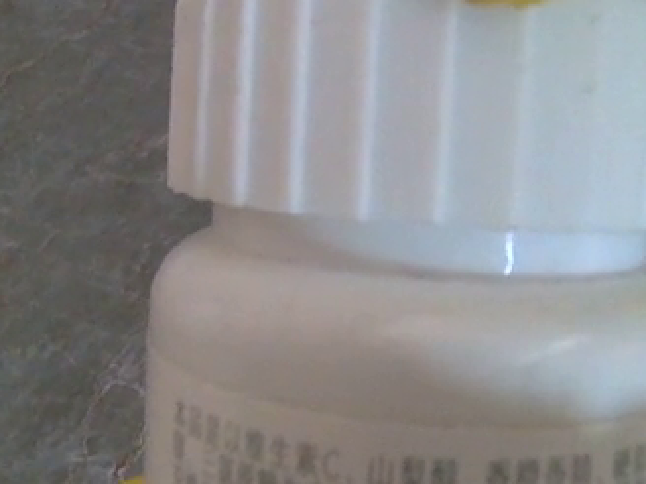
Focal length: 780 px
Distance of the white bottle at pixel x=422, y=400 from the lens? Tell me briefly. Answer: The distance between the lens and the white bottle at pixel x=422, y=400 is 5.0 centimetres.
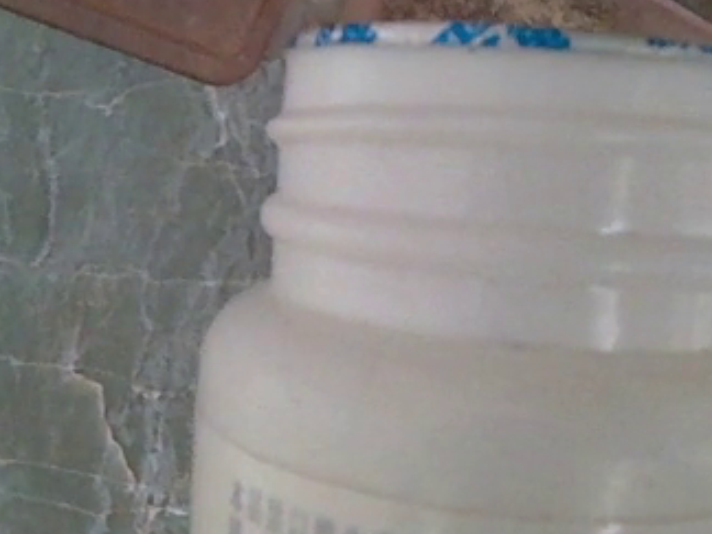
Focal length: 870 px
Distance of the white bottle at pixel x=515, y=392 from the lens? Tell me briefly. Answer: The distance between the lens and the white bottle at pixel x=515, y=392 is 4.9 centimetres.
